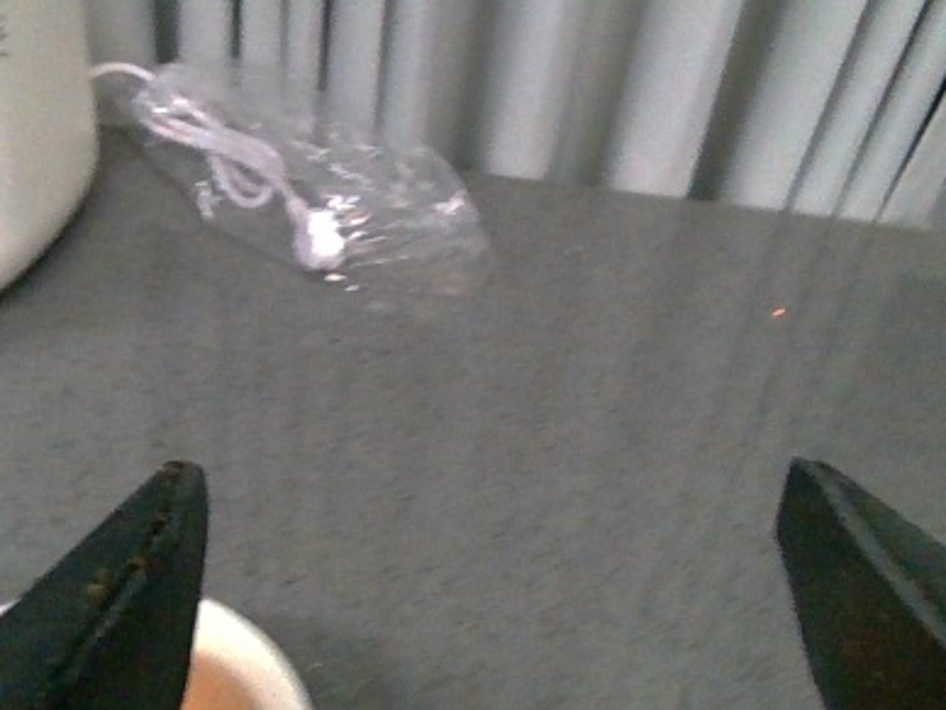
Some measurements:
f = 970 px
Input: What's the range from the camera to the white bowl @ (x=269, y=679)?
Output: around 27.7 centimeters
Input: How far should the fingers shift up or down, in the wrist frame, to be in line with the white bowl?
Output: down: 17.1 centimeters
Input: Do I correct left or right to get aligned with the white bowl?
Output: left
